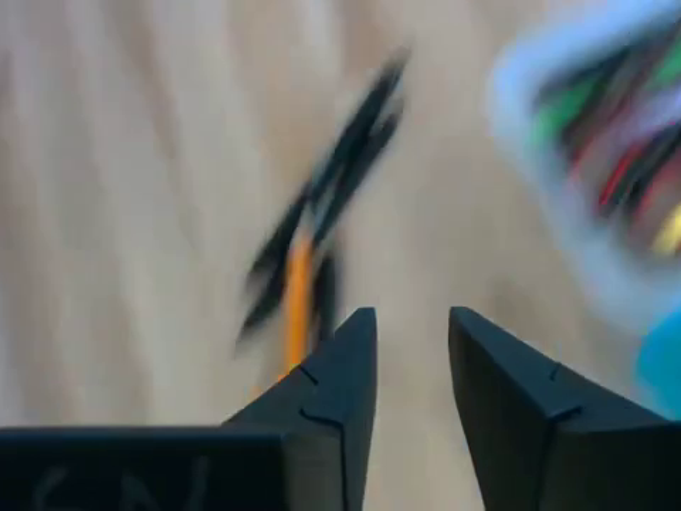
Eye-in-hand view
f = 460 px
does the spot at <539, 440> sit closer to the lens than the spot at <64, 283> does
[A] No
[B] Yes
B
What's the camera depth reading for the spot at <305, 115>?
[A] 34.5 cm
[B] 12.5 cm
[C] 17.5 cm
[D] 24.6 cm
D
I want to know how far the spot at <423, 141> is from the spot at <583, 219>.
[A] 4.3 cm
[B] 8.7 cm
B
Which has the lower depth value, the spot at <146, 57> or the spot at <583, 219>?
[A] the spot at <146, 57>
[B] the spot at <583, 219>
B
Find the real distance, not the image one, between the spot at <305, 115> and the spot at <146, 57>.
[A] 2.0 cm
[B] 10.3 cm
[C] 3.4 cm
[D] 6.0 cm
B
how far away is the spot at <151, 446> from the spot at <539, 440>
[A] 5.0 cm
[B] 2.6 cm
A
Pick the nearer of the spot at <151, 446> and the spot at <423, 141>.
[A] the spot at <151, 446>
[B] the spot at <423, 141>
A
